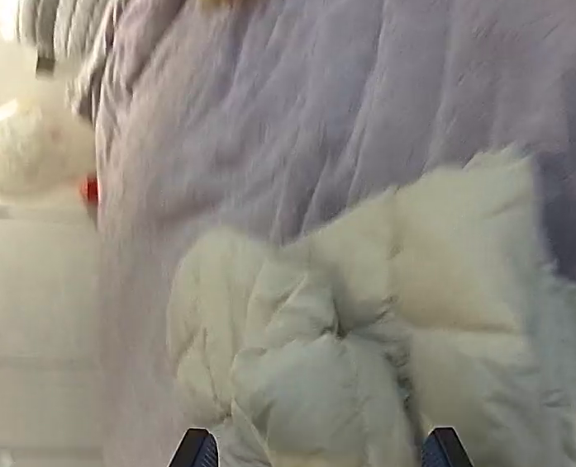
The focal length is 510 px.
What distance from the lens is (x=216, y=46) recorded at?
2.342 feet

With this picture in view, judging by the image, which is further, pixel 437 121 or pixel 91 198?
pixel 91 198

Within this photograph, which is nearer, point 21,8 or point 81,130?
point 21,8

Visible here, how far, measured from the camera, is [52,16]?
5.139 feet

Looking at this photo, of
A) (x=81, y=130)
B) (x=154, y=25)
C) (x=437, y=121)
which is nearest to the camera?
(x=437, y=121)

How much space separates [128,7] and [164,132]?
612mm

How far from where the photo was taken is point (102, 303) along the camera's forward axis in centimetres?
118.4

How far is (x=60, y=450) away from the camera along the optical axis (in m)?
1.67

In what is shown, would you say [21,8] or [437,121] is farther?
[21,8]

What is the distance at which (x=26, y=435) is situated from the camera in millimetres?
1645

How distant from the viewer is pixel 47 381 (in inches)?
71.14

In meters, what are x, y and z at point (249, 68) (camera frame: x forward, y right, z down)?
(0.569, -0.046, -0.192)

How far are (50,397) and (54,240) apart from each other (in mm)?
743

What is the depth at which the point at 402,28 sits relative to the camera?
279 millimetres

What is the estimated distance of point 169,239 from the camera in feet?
2.37

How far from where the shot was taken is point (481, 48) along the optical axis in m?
0.22

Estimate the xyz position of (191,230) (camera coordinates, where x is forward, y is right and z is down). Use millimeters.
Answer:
(642, -122, -5)

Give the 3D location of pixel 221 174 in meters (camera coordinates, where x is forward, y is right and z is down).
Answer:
(0.564, -0.074, -0.066)

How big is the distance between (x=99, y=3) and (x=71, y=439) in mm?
1576

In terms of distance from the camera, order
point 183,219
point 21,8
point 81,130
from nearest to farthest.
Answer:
point 183,219 < point 21,8 < point 81,130

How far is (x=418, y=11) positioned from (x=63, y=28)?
1.72m

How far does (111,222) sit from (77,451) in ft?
3.34

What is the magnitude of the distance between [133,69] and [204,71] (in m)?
0.58
